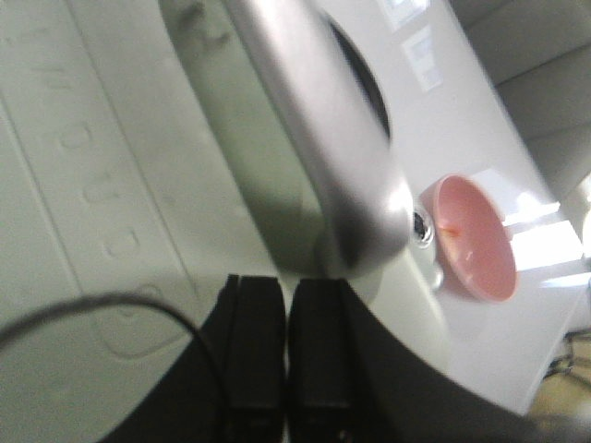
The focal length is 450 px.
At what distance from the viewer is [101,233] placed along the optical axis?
0.187 meters

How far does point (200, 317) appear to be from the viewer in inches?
7.91

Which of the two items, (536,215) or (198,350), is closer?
(198,350)

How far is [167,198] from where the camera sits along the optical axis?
0.689 feet

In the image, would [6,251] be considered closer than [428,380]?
No

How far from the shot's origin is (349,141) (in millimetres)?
129

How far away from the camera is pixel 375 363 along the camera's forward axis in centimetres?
7.8

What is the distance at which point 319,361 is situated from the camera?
0.285 ft

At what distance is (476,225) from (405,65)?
0.247 m

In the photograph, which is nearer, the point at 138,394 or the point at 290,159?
the point at 290,159

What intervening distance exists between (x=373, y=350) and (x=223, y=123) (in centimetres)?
12.8

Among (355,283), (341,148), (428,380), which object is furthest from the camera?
(355,283)

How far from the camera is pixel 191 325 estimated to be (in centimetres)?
8.9

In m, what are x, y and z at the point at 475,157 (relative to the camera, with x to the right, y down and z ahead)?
(0.253, -0.062, 0.645)

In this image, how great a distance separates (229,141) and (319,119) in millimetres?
69

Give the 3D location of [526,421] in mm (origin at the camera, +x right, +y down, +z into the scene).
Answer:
(32, 31, 63)

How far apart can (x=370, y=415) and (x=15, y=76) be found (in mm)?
192

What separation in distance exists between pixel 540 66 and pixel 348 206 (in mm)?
734

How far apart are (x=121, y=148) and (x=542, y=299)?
58.9 cm

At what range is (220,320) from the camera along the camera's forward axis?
0.303 ft

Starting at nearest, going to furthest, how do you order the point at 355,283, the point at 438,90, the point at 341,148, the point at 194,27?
the point at 341,148 → the point at 194,27 → the point at 355,283 → the point at 438,90

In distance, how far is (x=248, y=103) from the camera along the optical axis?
16.5 centimetres

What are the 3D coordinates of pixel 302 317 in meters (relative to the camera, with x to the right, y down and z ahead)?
(0.001, 0.025, 0.098)
